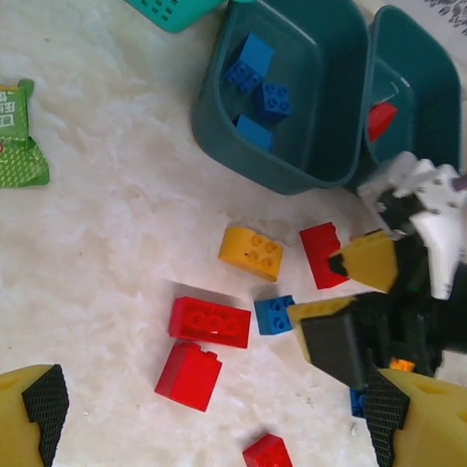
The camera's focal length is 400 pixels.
Question: Which is the farther of the blue lego at 250,68 and the blue brick at 272,316 from the gripper's fingertips?
Answer: The blue lego

Question: Which way in the frame, right or left, does the orange lego at 250,251 need to be nudged to align with the gripper?
Answer: Left

Question: In the image, is the blue lego at 250,68 up or down from the orange lego at 250,251?
Answer: Up

